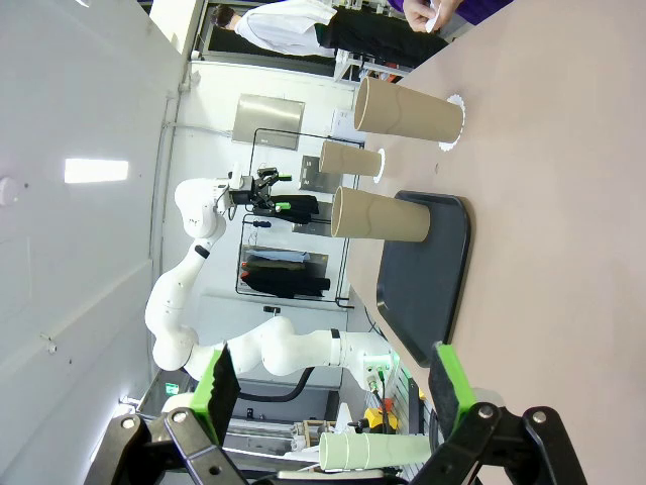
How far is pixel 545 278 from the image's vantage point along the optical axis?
0.315 meters

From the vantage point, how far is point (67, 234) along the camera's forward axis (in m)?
2.215

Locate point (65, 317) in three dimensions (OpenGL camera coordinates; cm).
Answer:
(-200.5, -49.6, -225.6)

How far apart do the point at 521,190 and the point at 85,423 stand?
3544 millimetres

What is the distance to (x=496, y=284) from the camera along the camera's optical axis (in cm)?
39.8

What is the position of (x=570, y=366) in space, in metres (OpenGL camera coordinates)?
(0.212, -0.099, -0.260)

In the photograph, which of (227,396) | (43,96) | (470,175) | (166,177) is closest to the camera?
(227,396)

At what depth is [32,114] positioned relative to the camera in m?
1.553

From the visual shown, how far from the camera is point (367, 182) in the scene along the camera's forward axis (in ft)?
3.541

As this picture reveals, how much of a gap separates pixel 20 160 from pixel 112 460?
2344mm

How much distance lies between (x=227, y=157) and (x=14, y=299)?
118.45 inches

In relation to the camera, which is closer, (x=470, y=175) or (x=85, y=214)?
(x=470, y=175)

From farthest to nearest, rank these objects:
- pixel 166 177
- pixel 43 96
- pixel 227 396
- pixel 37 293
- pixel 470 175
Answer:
pixel 166 177 > pixel 37 293 > pixel 43 96 > pixel 470 175 > pixel 227 396

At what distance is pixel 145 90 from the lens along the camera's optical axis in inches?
122.35

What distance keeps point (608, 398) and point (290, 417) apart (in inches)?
207.79

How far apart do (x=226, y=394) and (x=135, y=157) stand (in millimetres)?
3785

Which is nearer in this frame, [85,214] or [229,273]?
[85,214]

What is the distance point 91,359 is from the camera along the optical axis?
104.50 inches

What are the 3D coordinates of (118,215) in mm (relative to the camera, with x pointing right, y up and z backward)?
(-1989, 350, -3074)

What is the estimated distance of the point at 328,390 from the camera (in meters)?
4.868

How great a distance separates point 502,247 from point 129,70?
3423 mm

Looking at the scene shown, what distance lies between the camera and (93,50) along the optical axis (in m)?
2.009

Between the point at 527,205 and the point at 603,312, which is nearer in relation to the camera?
the point at 603,312
